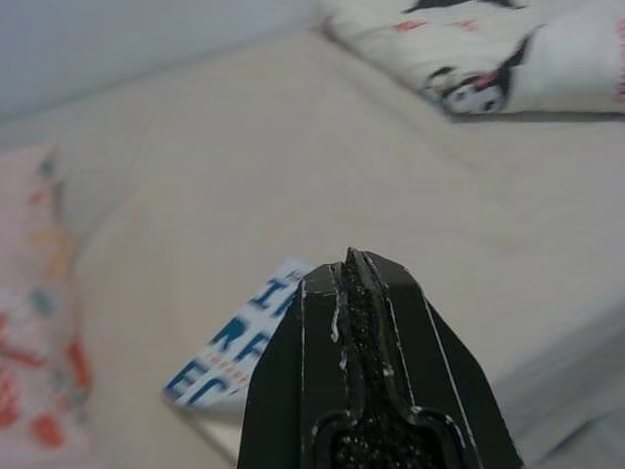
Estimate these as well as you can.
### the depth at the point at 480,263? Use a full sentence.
Seen from the camera, the point at 480,263 lies at a depth of 0.50 m.

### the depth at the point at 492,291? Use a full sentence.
Seen from the camera, the point at 492,291 lies at a depth of 0.48 m.

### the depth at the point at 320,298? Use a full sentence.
Seen from the camera, the point at 320,298 lies at a depth of 0.08 m.

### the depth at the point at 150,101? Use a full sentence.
Seen from the camera, the point at 150,101 lies at a depth of 0.83 m.

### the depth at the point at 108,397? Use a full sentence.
Seen from the camera, the point at 108,397 lies at a depth of 0.43 m.

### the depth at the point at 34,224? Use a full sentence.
Seen from the camera, the point at 34,224 lies at a depth of 0.48 m.

